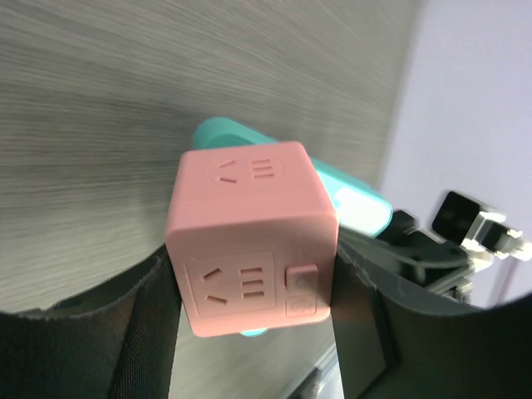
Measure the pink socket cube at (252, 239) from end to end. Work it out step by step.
Actual size ≈ 7.7 cm
Edge pixels: (244, 146), (261, 328)
Apparent size = √((261 − 244)² + (328 − 146)²) = 183 px
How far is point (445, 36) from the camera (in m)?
0.607
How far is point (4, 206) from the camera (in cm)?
14.1
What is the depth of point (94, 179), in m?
0.171
